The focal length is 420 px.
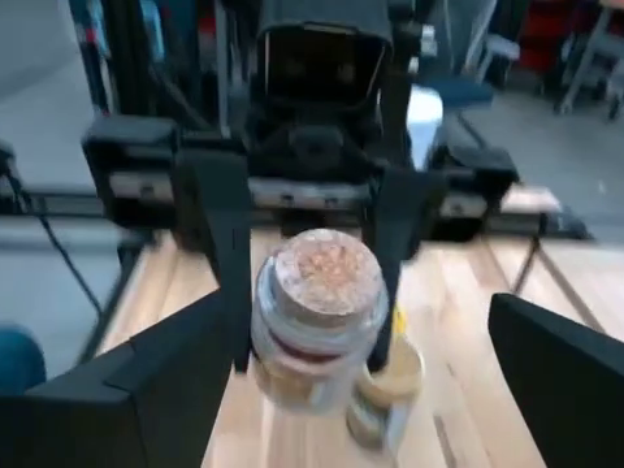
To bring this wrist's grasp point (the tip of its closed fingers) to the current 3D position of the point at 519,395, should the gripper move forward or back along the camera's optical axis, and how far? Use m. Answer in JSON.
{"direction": "back", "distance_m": 0.017}

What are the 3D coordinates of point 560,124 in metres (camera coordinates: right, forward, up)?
(2.216, 3.661, 0.977)

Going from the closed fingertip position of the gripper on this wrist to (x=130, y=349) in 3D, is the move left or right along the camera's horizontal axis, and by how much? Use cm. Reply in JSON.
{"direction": "left", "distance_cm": 4.5}

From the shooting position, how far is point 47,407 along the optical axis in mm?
44

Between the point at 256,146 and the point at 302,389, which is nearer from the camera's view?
the point at 302,389

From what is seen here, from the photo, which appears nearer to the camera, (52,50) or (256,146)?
(256,146)

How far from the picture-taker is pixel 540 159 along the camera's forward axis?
117.97 inches

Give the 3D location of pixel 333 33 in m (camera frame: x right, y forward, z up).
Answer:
(0.008, 0.151, 0.072)

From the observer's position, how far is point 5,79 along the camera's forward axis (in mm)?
3292

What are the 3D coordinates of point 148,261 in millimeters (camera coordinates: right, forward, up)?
(-232, 609, -40)

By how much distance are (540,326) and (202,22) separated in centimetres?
264.9

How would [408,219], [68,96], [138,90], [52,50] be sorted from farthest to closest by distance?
[52,50] > [68,96] > [138,90] > [408,219]

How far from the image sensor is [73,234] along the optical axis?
1840 mm

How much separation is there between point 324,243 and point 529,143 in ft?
11.87

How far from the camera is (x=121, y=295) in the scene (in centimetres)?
55.2

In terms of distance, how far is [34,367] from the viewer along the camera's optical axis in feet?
2.00

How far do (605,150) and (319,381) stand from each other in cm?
392.8

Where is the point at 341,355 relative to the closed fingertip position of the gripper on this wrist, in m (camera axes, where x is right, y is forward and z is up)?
(-0.006, 0.009, -0.015)

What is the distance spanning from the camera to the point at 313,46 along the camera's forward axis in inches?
6.14

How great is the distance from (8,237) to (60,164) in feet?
2.15

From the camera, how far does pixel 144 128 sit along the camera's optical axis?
0.554 feet

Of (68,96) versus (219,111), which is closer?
(219,111)

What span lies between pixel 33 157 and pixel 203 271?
2.27 m

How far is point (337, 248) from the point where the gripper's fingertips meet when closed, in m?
0.02

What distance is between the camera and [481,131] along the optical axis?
10.964 feet

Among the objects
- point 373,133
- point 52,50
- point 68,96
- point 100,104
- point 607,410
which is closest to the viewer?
point 607,410

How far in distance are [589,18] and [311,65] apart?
15.246 ft
